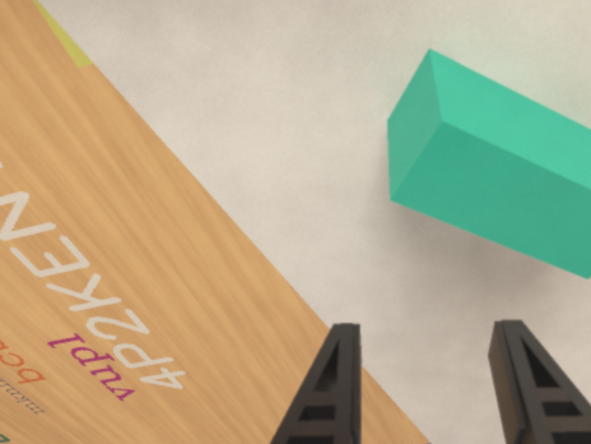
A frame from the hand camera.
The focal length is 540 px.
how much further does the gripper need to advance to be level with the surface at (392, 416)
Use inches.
Estimated 2.9 inches.

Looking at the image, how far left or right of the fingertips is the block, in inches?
For the block: 0.8 inches right.

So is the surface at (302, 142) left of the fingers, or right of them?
Left.

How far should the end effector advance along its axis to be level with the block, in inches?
Around 1.3 inches forward.

